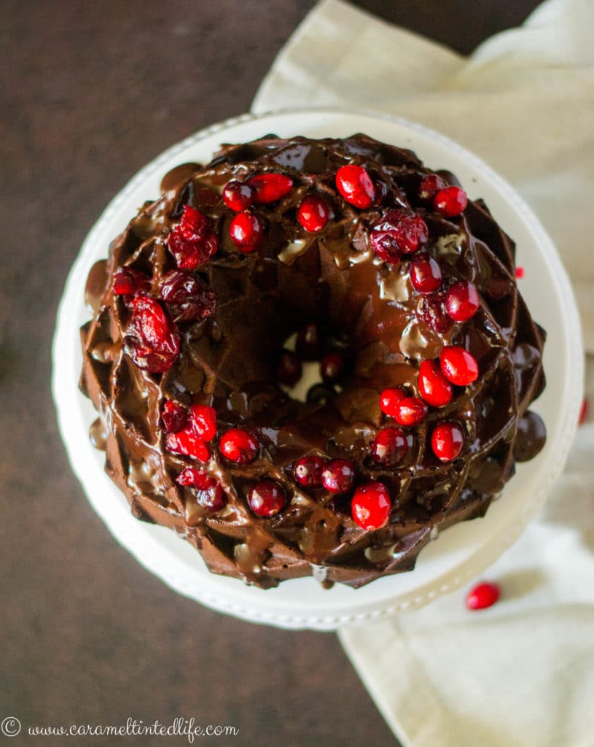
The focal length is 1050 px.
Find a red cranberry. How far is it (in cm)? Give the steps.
Position in the image: (151, 336)
Edge pixels: (143, 296), (159, 373)
Span in the image = √((159 - 143)² + (373 - 296)²) = 79 px
True span ≈ 3.7 cm
Depth = focal length · true span / span in the image = 1050 · 3.7 / 79 = 49.2 cm
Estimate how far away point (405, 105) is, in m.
0.681
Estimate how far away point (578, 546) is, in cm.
66.8
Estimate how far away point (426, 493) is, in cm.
50.6
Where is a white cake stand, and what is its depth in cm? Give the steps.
Position in the image: (452, 542)
Edge pixels: (108, 527), (557, 258)
Span in the image = √((557 - 108)² + (527 - 258)²) = 523 px
True span ≈ 28.4 cm
Depth = focal length · true span / span in the image = 1050 · 28.4 / 523 = 57.0 cm
